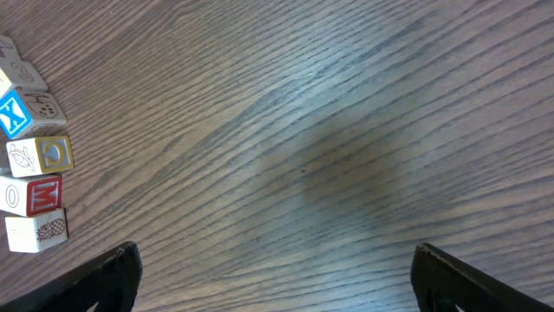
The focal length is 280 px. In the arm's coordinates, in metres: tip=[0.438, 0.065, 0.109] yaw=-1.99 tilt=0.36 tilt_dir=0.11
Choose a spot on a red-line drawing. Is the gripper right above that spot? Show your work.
Red-line drawing: at (53, 228)
Going straight down, the gripper lands at: (304, 184)
Gap right in the picture ~ -0.221 m
Gap up in the picture ~ -0.049 m
Picture right, in the arm's axes = (cos(yaw), sin(yaw)) = (cos(-1.99), sin(-1.99)) = (-0.407, -0.913)
Picture up, in the arm's axes = (-sin(yaw), cos(yaw)) = (0.913, -0.407)
Move = gap right * picture right + gap up * picture up = -0.221 * (-0.407, -0.913) + (-0.049) * (0.913, -0.407) = (0.045, 0.222) m
Goal = tip + move = (0.438, 0.065) + (0.045, 0.222) = (0.483, 0.287) m
Distance to move = sqrt(0.045**2 + 0.222**2) = 0.227 m
Lined up (within 0.02 m)? 0.227 >= 0.02, so no
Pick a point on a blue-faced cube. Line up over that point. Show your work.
Blue-faced cube: at (31, 113)
Going straight down, the gripper lands at: (304, 184)
Gap right in the picture ~ -0.214 m
Gap up in the picture ~ 0.051 m
Picture right, in the arm's axes = (cos(yaw), sin(yaw)) = (cos(-1.99), sin(-1.99)) = (-0.407, -0.913)
Picture up, in the arm's axes = (-sin(yaw), cos(yaw)) = (0.913, -0.407)
Move = gap right * picture right + gap up * picture up = -0.214 * (-0.407, -0.913) + 0.051 * (0.913, -0.407) = (0.134, 0.175) m
Goal = tip + move = (0.438, 0.065) + (0.134, 0.175) = (0.572, 0.240) m
Distance to move = sqrt(0.134**2 + 0.175**2) = 0.220 m
Lined up to begin with (within 0.02 m)? 0.220 >= 0.02, so no
